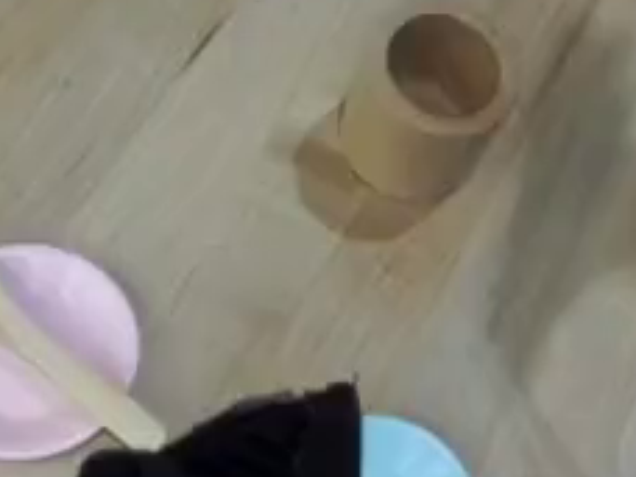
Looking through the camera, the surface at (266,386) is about 38cm away.
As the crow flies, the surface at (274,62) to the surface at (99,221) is 10cm.
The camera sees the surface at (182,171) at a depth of 41cm.
